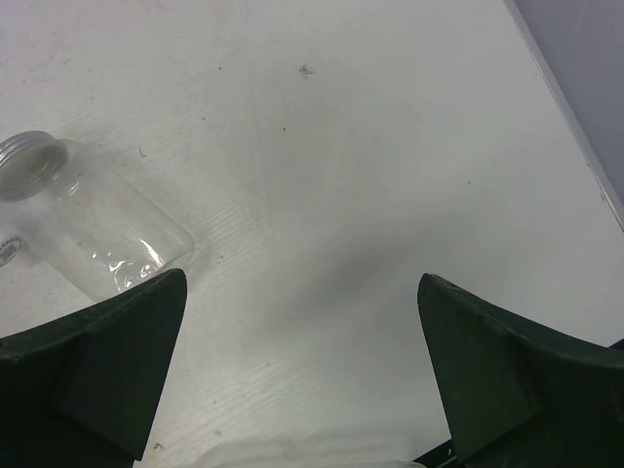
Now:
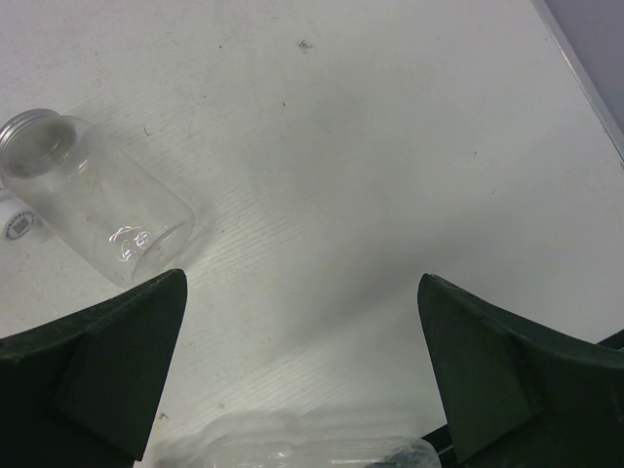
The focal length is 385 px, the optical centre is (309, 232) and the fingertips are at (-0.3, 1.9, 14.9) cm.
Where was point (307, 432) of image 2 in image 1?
[305, 457]
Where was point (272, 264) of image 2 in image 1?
[270, 290]
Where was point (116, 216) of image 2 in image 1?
[109, 239]
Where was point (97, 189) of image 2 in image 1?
[89, 211]
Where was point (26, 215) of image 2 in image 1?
[14, 242]
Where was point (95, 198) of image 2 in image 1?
[86, 220]
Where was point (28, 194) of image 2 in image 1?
[15, 218]
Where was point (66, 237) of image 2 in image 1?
[55, 261]
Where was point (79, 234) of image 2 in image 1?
[69, 258]
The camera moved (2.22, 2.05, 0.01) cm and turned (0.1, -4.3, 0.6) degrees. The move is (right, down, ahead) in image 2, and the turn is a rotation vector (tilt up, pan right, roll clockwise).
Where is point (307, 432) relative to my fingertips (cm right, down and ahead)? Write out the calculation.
In image 1: (305, 457)
Lens distortion: small
Without the rotation = (305, 457) rotated by (-0.1, 4.3, -0.6) degrees = (336, 458)
Parallax in x = 336 - 307 = 29 px
Pixels from centre = 336 - 309 = 27 px
Depth = (focal length * move right - pixels from centre * move ahead) / parallax = (385 * 2.22 - 27 * 0.01) / 29 = (854.7 - 0.27) / 29 = 854.43 / 29 = 29.5 cm
Right of the camera = (x - centre x) * depth / focal length = (307 - 309) * 29.5 / 385 = -0.2 cm
Down from the camera = (y - centre y) * depth / focal length = (432 - 232) * 29.5 / 385 = 15.3 cm
Offset = (right, down, depth) - fingertips = (-0.2, 15.3, 29.5) - (-0.3, 1.9, 14.9) = (0.1, 13.4, 14.6) cm
Between the fingers? no
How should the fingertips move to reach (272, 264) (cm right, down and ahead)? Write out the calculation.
In image 1: (270, 290)
Lens distortion: small
Without the rotation = (270, 290) rotated by (-0.1, 4.3, -0.6) degrees = (300, 291)
Parallax in x = 300 - 272 = 28 px
Pixels from centre = 300 - 309 = -9 px
Depth = (focal length * move right - pixels from centre * move ahead) / parallax = (385 * 2.22 - (-9) * 0.01) / 28 = (854.7 - (-0.09)) / 28 = 854.79 / 28 = 30.5 cm
Right of the camera = (x - centre x) * depth / focal length = (272 - 309) * 30.5 / 385 = -2.9 cm
Down from the camera = (y - centre y) * depth / focal length = (264 - 232) * 30.5 / 385 = 2.5 cm
Offset = (right, down, depth) - fingertips = (-2.9, 2.5, 30.5) - (-0.3, 1.9, 14.9) = (-2.6, 0.6, 15.6) cm
Between the fingers? no
